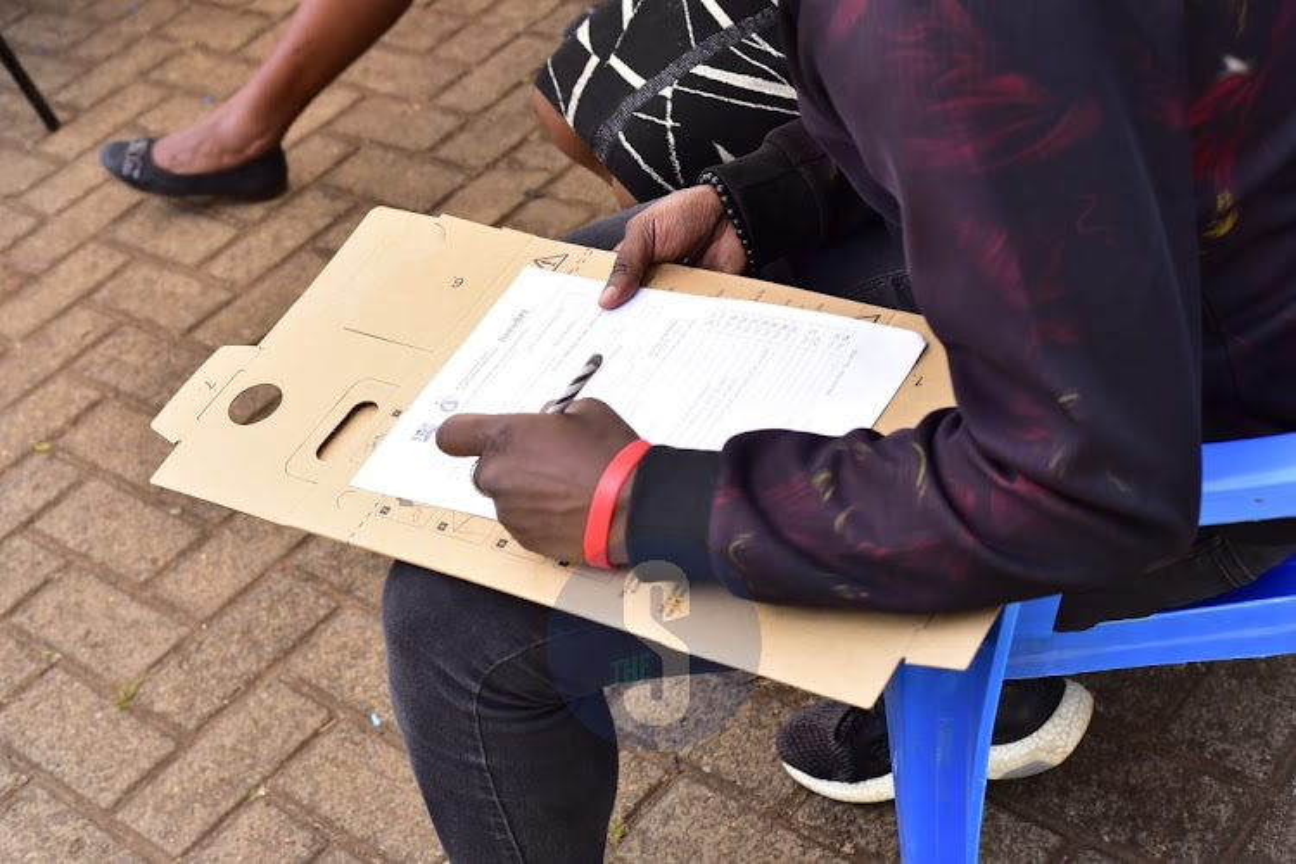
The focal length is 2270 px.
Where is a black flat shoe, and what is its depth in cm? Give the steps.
Pixel: (194, 185)
Endpoints: (99, 161), (287, 184)
Size in the image = √((287 − 99)² + (184 − 161)²) = 189 px
Actual size ≈ 19.7 cm
Depth = focal length × actual size ÷ size in the image = 2270 × 19.7 ÷ 189 = 236.6 cm
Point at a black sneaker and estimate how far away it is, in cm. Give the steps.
Pixel: (864, 750)
Endpoints: (781, 757), (1092, 712)
Size in the image = √((1092 − 781)² + (757 − 712)²) = 314 px
Actual size ≈ 22.4 cm
Depth = focal length × actual size ÷ size in the image = 2270 × 22.4 ÷ 314 = 161.9 cm
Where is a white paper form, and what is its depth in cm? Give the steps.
Pixel: (641, 377)
Endpoints: (403, 413), (921, 341)
Size in the image = √((921 − 403)² + (413 − 341)²) = 523 px
Actual size ≈ 30.7 cm
Depth = focal length × actual size ÷ size in the image = 2270 × 30.7 ÷ 523 = 133.2 cm
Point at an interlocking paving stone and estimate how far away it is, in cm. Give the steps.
Pixel: (222, 766)
Endpoints: (142, 832), (308, 700)
Size in the image = √((308 − 142)² + (832 − 700)²) = 212 px
Actual size ≈ 16.4 cm
Depth = focal length × actual size ÷ size in the image = 2270 × 16.4 ÷ 212 = 175.6 cm
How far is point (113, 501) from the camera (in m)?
2.02
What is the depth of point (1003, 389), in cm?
111.6
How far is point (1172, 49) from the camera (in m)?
1.09
